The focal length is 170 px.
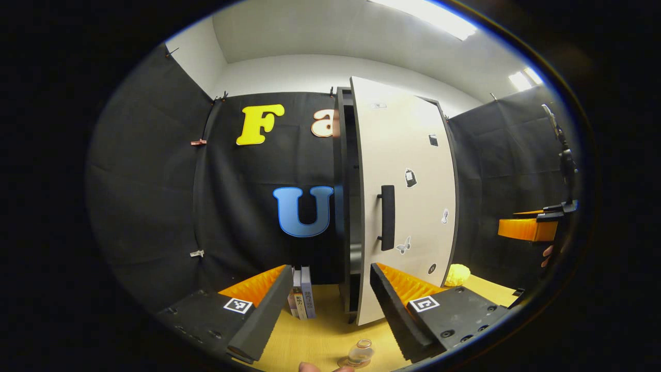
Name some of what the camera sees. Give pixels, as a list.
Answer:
- yellow wooden table (320, 336)
- small clear bottle (361, 353)

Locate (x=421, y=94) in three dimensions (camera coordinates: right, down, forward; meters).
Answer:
(0.856, -0.991, 1.131)

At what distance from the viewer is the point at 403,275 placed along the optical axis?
11.2cm

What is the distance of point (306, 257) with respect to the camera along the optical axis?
2.795 ft

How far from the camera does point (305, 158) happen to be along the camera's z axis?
3.019 ft

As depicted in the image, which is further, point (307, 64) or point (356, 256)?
point (307, 64)

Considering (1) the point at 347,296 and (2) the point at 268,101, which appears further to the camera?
(2) the point at 268,101

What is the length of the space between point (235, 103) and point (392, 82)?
50.35 inches

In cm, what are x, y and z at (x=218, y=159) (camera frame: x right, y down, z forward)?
(-64.8, -18.6, 79.9)

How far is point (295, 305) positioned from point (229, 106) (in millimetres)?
1328

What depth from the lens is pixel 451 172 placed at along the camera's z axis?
441mm

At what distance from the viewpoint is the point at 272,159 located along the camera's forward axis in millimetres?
885

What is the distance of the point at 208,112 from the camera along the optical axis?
0.770 m

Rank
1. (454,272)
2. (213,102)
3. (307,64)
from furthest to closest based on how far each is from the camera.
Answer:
(307,64) > (213,102) > (454,272)

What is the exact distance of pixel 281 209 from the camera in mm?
853

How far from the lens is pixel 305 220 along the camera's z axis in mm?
872

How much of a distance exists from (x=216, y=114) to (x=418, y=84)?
176.4cm

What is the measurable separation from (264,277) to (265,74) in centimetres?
143.8
